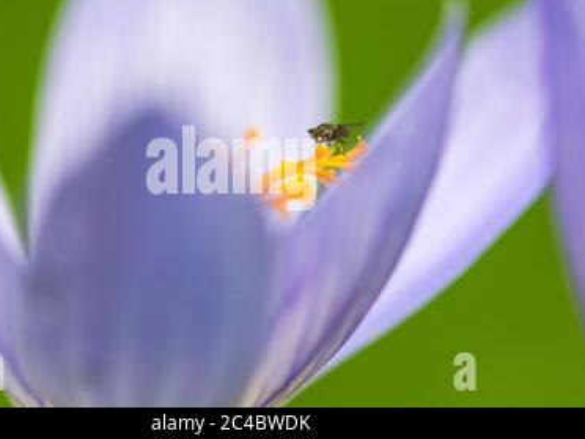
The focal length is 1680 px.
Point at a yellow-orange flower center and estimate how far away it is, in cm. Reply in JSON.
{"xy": [305, 175], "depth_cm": 16.3}
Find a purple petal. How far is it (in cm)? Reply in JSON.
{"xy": [475, 169], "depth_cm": 15.4}
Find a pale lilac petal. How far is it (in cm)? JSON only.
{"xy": [356, 233], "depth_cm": 13.5}
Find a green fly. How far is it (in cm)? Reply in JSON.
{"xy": [334, 136], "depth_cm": 16.8}
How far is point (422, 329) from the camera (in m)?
0.177
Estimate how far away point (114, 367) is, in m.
0.133
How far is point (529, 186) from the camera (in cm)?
15.0
